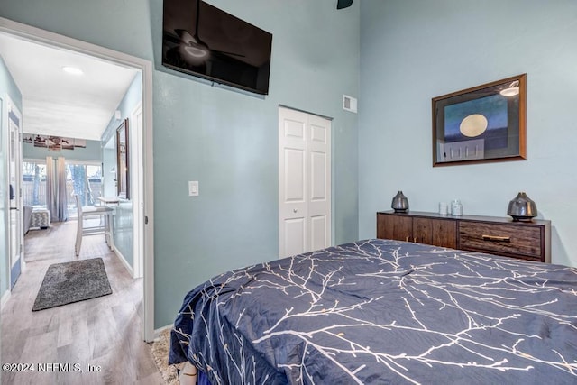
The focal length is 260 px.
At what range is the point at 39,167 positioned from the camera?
769 cm

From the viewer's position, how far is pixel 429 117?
2.88m

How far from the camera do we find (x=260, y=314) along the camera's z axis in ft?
2.86

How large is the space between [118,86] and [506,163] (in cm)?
460

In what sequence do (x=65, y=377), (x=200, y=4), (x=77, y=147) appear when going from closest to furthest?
(x=65, y=377) < (x=200, y=4) < (x=77, y=147)

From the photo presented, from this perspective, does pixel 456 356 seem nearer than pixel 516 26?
Yes

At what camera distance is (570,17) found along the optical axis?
2027 millimetres

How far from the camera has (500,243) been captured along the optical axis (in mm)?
2039

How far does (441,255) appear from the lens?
5.00ft

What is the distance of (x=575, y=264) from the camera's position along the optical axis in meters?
2.00

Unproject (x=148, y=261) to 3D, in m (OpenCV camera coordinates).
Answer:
(-1.05, 0.52, 1.94)

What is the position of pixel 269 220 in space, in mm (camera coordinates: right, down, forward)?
(-200, 288, 2680)

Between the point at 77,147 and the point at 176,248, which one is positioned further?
the point at 77,147

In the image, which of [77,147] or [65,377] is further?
[77,147]

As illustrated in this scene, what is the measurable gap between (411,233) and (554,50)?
186cm

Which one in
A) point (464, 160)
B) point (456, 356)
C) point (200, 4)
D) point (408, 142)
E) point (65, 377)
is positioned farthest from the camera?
point (408, 142)

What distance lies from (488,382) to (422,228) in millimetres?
2148

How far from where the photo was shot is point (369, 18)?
349 cm

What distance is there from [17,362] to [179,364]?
49.2 inches

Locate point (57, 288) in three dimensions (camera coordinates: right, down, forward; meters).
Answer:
(-2.55, 1.07, 2.87)

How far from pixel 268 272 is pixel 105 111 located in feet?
16.8

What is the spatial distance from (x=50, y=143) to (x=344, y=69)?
346 inches

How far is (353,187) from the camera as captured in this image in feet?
11.7
